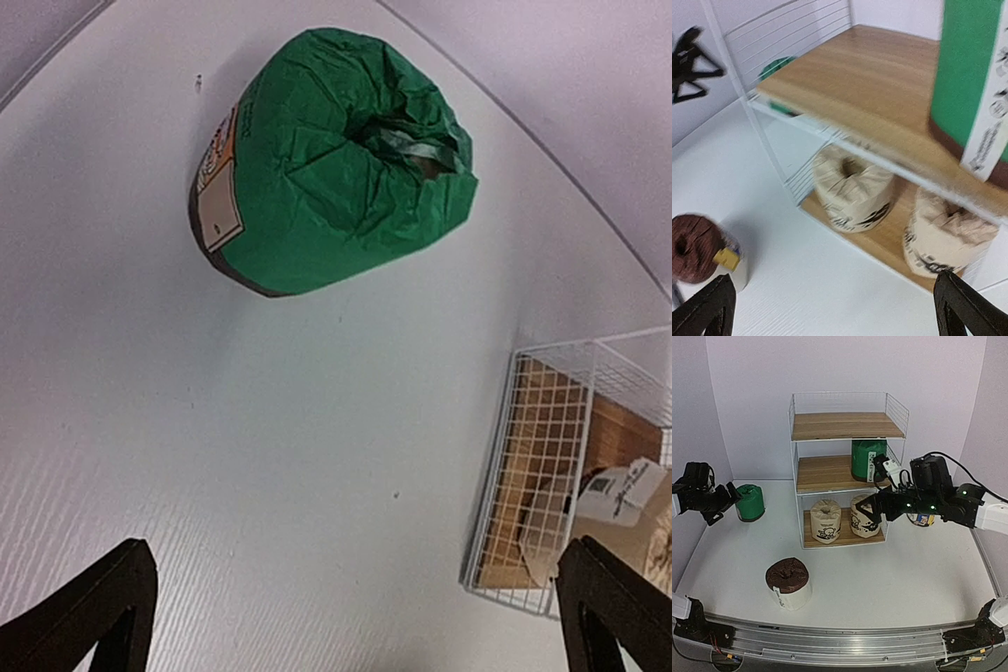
What is the Euclidean distance from the gripper fingertips to the small white-and-orange label located at (214,198) (inches)?
Answer:
7
